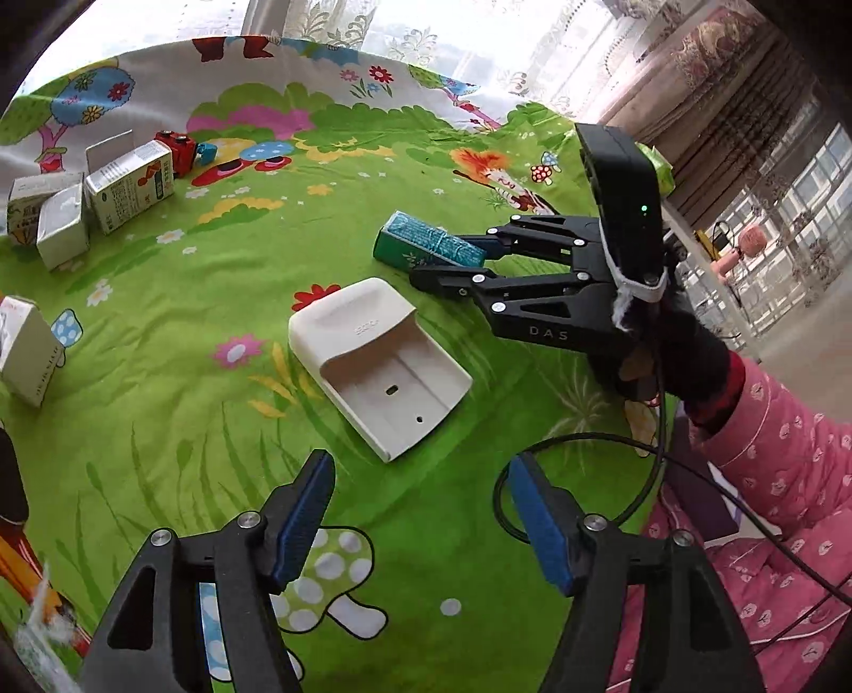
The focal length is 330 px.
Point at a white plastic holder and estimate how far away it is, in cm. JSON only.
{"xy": [359, 340], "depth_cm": 15.0}
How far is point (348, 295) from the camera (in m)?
0.16
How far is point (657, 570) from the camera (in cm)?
5.8
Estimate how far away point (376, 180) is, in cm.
26.8
